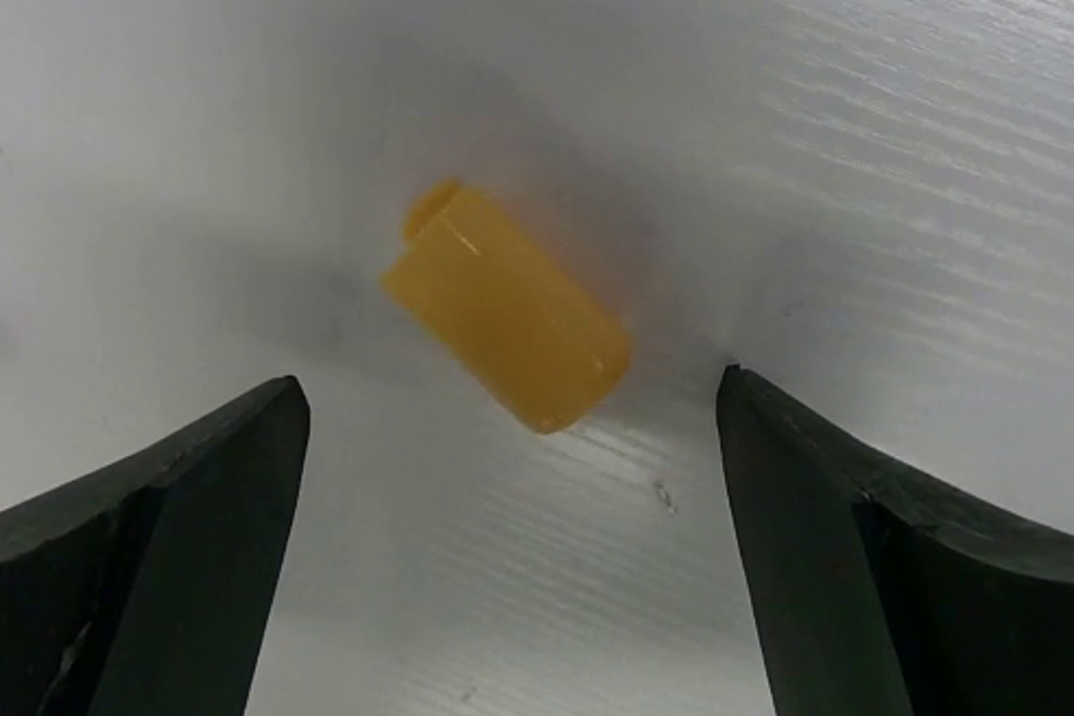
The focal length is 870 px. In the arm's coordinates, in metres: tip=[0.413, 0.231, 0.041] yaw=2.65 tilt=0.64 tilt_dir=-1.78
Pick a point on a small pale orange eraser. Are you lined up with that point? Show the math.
Small pale orange eraser: at (549, 350)
Where the gripper would land if it went straight down: (511, 390)
Gap right in the picture ≈ 0.008 m
Gap up in the picture ≈ 0.009 m
Picture right, in the arm's axes = (cos(yaw), sin(yaw)) = (cos(2.65), sin(2.65)) = (-0.882, 0.472)
Picture up, in the arm's axes = (-sin(yaw), cos(yaw)) = (-0.472, -0.882)
Move = gap right × picture right + gap up × picture up = 0.008 × (-0.882, 0.472) + 0.009 × (-0.472, -0.882) = (-0.011, -0.004) m
New position = tip + move = (0.413, 0.231) + (-0.011, -0.004) = (0.402, 0.227) m
Length of the move = √((-0.011)² + (-0.004)²) = 0.012 m
Lined up (within 0.02 m)? 0.012 < 0.02, so yes
